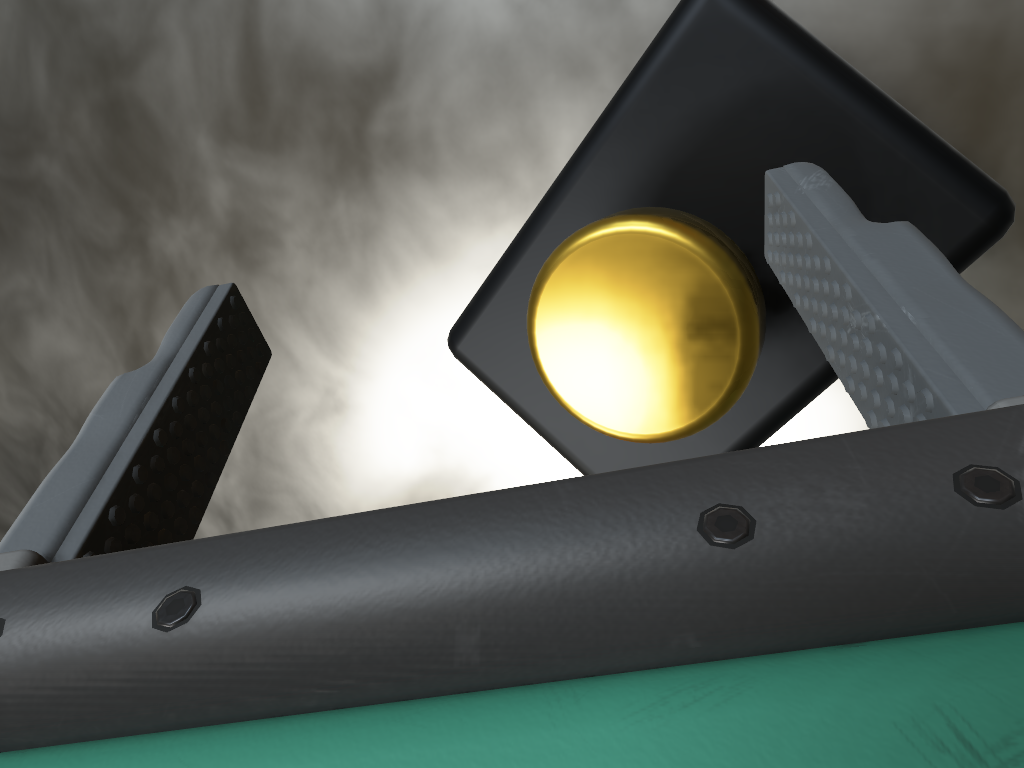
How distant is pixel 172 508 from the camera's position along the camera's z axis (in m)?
0.12

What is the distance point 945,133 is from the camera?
0.20 meters

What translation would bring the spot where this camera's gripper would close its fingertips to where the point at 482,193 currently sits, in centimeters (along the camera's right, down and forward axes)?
(-0.8, -4.9, 12.0)

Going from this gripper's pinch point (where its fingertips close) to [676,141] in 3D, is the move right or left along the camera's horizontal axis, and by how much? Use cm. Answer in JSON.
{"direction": "right", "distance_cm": 4.7}

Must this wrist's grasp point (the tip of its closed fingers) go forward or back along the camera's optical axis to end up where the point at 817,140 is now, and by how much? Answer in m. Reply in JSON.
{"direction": "forward", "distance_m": 0.024}

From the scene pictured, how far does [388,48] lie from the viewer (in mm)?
267

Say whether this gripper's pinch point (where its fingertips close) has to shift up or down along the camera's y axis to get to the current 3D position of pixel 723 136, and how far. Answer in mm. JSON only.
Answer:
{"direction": "up", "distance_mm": 40}

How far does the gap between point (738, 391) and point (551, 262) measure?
0.171 ft

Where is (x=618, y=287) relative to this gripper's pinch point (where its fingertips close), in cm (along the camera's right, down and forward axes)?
(2.7, 0.3, 1.1)

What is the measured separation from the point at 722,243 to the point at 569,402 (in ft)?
0.17

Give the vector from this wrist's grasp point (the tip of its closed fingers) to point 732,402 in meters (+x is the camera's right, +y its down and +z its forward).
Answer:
(0.053, 0.029, 0.010)

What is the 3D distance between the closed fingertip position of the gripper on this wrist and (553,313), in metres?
0.03

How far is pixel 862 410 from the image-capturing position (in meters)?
0.11

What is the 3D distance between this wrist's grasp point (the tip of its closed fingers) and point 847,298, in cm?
7.1

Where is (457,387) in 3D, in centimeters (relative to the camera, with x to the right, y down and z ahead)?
(-2.4, 0.2, 30.6)

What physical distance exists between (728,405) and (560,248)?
5.3cm

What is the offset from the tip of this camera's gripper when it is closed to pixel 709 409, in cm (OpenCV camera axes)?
(4.8, 3.0, 1.1)

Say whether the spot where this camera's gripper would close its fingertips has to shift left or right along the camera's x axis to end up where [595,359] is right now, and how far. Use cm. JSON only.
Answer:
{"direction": "right", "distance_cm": 2.3}

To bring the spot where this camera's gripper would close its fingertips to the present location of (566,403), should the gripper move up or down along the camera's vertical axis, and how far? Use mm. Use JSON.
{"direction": "down", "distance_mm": 29}

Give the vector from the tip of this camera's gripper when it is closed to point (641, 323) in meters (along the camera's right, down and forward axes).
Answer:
(0.033, 0.011, 0.011)
